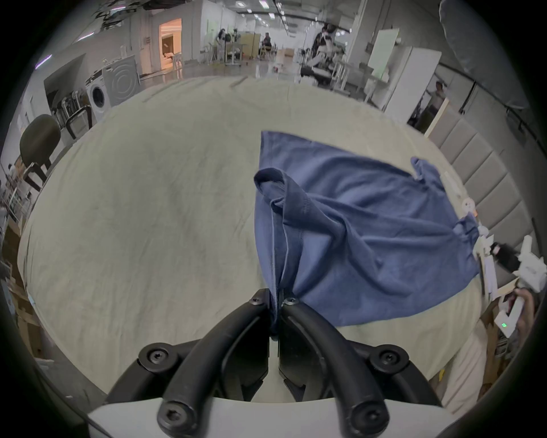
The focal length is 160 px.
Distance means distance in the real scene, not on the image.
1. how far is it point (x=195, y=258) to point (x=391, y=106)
Roughly 3.733 m
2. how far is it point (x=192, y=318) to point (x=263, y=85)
Roughly 0.793 m
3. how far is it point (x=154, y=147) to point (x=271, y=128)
Roughly 0.255 m
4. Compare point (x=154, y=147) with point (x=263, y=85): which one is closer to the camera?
Point (x=154, y=147)
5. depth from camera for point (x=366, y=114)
Roughly 0.576 m
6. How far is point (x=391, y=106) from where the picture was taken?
Roughly 2.051 m
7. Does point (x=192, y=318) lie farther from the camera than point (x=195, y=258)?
No
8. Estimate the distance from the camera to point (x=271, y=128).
Roughly 0.326 m
